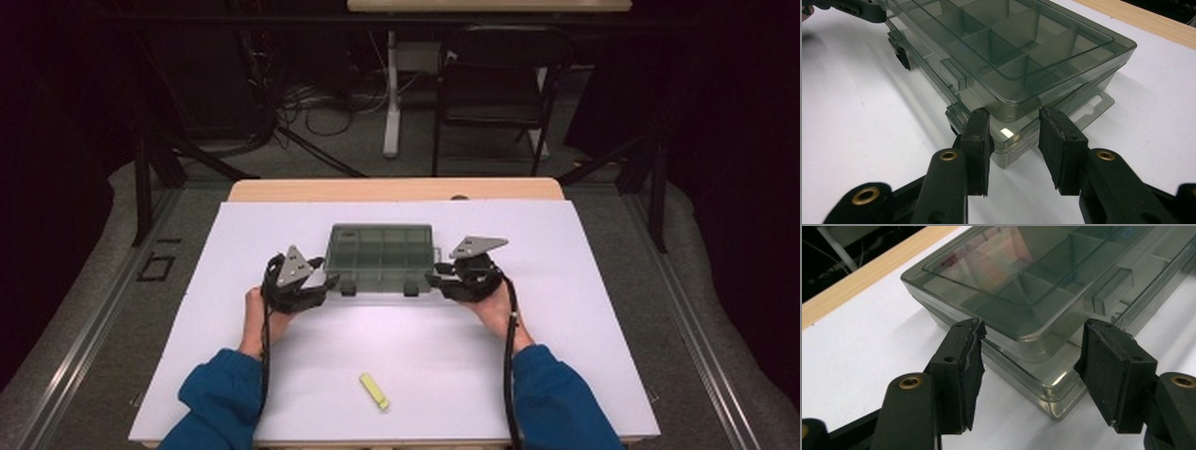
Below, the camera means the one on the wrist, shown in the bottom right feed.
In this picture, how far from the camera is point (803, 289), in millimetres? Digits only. 1392
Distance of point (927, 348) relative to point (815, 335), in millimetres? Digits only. 123
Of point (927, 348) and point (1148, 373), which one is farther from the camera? point (927, 348)
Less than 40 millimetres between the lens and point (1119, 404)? No
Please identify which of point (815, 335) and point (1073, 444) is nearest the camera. point (1073, 444)
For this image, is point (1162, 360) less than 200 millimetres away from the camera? Yes
